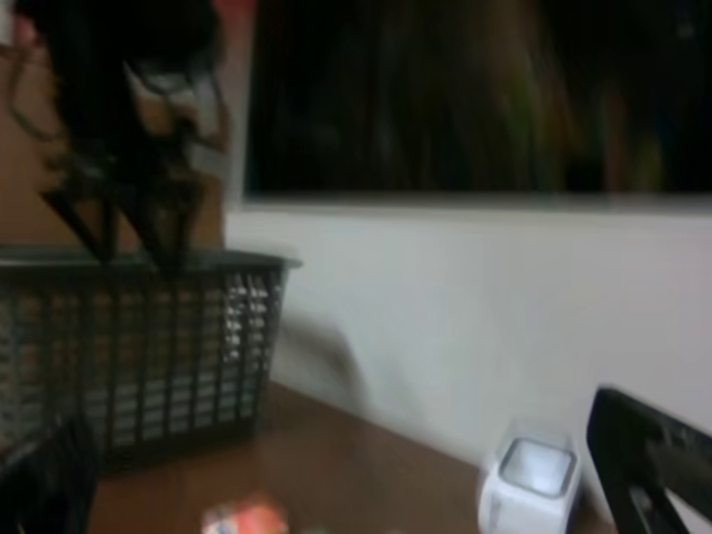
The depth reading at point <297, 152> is 1335 millimeters.
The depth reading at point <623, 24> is 818 millimeters.
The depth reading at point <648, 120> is 786 millimeters.
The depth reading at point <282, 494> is 575 millimeters.
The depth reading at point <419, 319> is 789 millimeters.
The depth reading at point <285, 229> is 1015 millimeters.
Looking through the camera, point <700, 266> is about 542 millimeters away.
